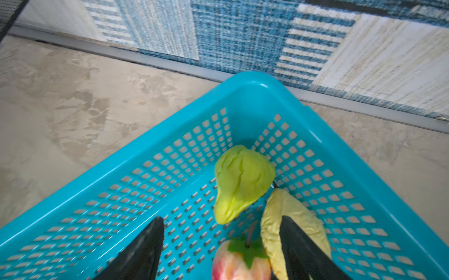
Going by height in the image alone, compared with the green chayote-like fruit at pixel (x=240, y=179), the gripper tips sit lower.
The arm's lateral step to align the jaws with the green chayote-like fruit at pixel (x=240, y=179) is 2.0cm right.
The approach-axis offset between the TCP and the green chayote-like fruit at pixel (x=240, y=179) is 6.2cm.
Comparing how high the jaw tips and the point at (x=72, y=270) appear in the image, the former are higher.
